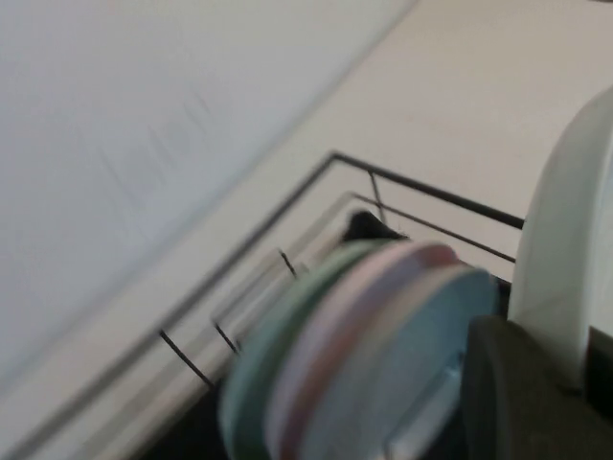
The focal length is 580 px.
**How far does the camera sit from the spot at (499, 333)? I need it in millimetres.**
109mm

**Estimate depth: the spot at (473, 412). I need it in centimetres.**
10.9cm

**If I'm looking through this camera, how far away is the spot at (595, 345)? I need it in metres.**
0.099m

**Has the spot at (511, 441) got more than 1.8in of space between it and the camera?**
Yes

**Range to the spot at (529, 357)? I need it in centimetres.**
9.8cm

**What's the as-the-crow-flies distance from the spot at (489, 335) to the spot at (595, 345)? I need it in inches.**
0.7in

